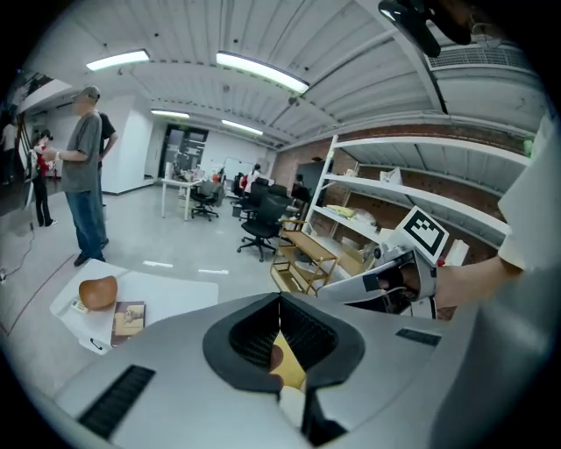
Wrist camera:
Input: is the camera less than 0.8 m away from the point at column 171, row 232
True or false?
Output: false
Input: In this picture, how far from the camera is the point at column 181, row 163 (m)? No need to be exact. Just the number.
Output: 2.2
Input: Does the gap between the lens and the point at column 260, row 182 exceed 7 m? True or false?
Output: false
Input: what is distance of the point at column 164, row 236 to the camera
I need it in m. No need to be exact. Just the number.
Output: 1.7
Input: i need the depth for the point at column 259, row 229
I need it in m. No need to be exact. Just the number.
Output: 1.9
Input: Find the depth of the point at column 299, row 183. I need it in m. No need to be exact. Just the number.
Output: 2.5
